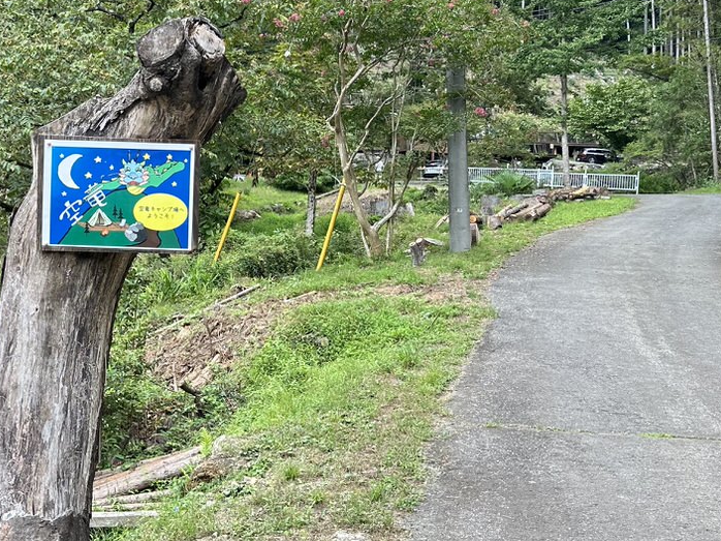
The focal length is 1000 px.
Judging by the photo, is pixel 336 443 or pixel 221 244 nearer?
pixel 336 443

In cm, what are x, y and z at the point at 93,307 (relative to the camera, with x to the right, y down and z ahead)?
(-93, 13, 343)

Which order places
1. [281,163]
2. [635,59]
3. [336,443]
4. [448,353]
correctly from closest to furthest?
[336,443] → [448,353] → [281,163] → [635,59]

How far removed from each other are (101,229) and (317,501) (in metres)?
3.27

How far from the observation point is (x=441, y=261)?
15.1m

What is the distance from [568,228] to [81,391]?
59.9ft

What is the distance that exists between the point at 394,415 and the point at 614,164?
128 ft

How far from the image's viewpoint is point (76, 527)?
3328 millimetres

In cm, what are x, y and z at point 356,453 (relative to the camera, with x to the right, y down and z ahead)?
(-4, 124, 704)

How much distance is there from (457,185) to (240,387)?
21.3 feet

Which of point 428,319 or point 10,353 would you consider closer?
point 10,353

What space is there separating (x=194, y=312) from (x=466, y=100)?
5574 mm

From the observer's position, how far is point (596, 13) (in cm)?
2988

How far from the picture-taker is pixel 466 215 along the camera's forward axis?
15.9 metres

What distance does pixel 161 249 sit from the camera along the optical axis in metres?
3.32

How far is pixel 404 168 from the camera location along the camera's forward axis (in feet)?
103

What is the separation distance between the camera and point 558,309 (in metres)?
12.3

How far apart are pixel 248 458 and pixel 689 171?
121 feet

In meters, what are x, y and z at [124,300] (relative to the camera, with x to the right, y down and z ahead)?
(-2.11, 0.27, 8.80)

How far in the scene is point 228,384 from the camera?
33.5 ft

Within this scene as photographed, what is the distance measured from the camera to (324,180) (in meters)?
32.1

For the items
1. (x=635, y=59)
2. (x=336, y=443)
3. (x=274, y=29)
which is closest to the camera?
(x=336, y=443)

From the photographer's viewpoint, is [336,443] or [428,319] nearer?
[336,443]
